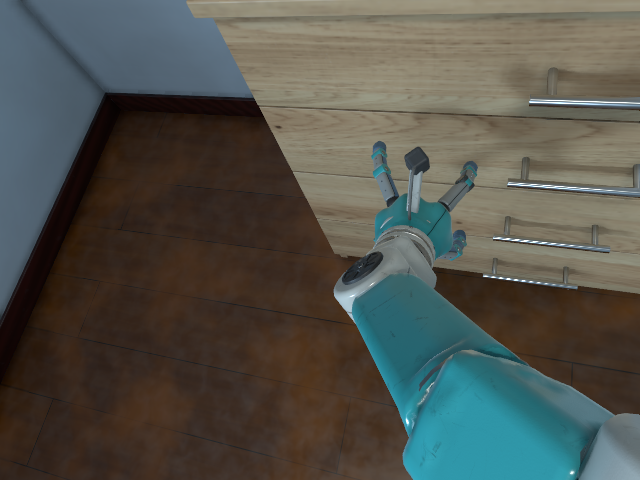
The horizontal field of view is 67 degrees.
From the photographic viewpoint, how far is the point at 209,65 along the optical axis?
129.5 centimetres

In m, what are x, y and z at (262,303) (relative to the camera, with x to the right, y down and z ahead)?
(-0.145, 0.160, 1.212)

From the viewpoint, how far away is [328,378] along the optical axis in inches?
43.41

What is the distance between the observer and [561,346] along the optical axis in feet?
3.355

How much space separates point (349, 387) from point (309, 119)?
0.661m

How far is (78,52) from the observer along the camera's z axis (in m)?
1.369

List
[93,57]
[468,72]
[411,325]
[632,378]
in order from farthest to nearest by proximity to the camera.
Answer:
[93,57]
[632,378]
[468,72]
[411,325]

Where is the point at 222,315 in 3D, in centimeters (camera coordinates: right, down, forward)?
(-24.8, 19.2, 122.2)

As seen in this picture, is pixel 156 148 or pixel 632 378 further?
pixel 156 148

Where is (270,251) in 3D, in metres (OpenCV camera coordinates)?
(-0.130, 0.030, 1.265)

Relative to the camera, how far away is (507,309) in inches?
42.38

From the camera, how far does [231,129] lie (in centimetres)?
145.9

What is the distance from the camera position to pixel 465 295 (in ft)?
3.638

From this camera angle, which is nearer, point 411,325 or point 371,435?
point 411,325

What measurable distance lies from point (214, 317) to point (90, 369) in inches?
13.90

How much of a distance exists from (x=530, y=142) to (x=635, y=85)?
0.134 m

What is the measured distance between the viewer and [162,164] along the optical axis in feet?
4.802

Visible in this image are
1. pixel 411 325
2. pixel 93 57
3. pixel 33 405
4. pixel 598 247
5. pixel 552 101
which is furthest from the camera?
pixel 93 57

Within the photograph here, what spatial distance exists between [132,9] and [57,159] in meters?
0.498

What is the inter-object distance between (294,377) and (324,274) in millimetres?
259

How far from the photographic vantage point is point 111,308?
4.272 feet

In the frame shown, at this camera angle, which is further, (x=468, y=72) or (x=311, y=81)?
(x=311, y=81)

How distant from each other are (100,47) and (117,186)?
1.293 feet
